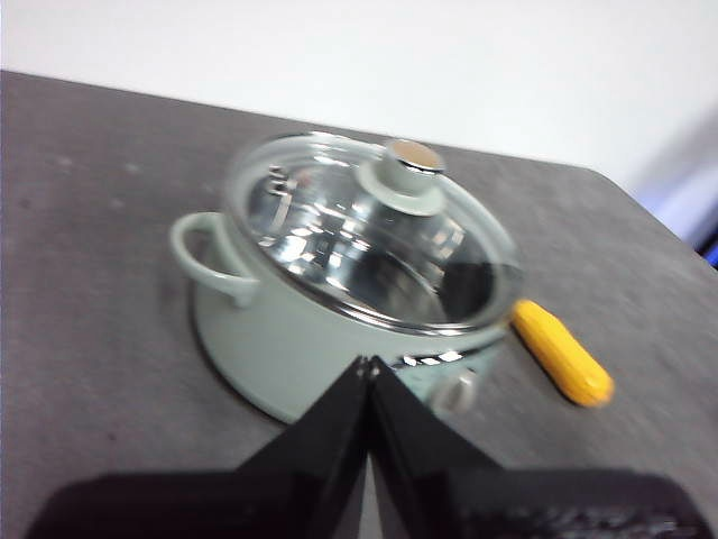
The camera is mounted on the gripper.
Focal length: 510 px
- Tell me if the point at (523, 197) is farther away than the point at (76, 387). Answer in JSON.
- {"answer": true}
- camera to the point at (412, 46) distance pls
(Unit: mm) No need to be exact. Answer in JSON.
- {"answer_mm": 787}
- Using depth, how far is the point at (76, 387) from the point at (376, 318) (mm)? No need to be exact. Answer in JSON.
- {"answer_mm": 216}
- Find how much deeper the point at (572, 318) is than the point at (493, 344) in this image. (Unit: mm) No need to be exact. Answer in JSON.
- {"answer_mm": 285}
